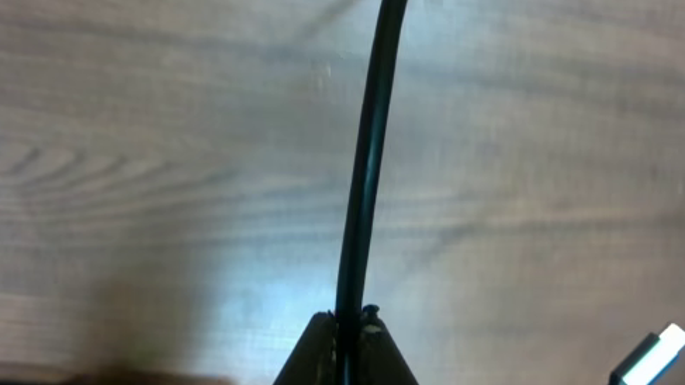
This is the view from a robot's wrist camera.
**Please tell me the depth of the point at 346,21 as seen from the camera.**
30.8 centimeters.

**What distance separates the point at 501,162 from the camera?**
34.0 centimeters.

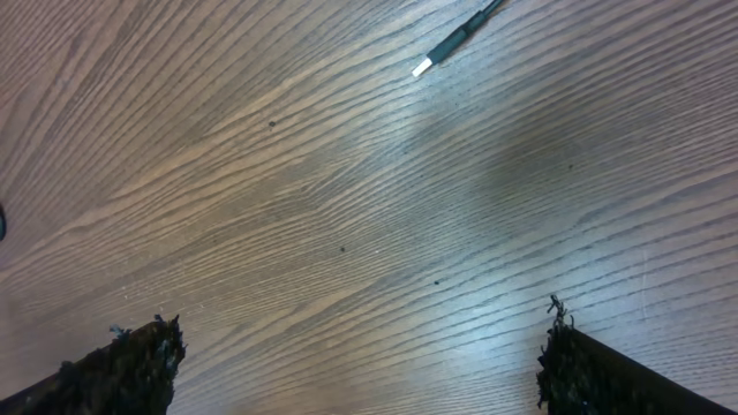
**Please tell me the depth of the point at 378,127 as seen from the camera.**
25.4 centimeters.

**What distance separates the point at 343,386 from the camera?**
34.4 centimeters.

